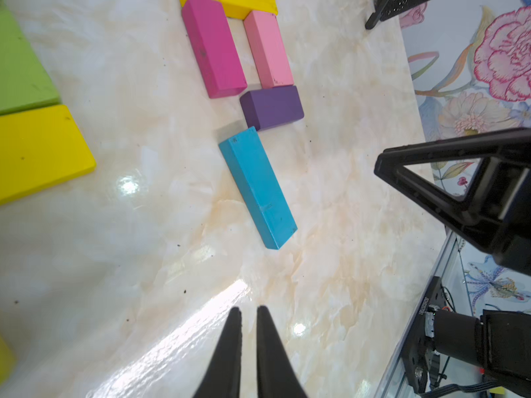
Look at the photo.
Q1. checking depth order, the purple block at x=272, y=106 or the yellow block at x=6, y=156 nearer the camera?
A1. The yellow block

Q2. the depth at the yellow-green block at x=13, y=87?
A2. Approximately 9.3 cm

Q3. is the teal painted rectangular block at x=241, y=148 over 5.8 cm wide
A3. No

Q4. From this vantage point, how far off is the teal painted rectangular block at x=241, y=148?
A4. Approximately 16.2 cm

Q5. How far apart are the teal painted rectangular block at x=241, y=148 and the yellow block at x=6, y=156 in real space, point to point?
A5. Approximately 11.8 cm

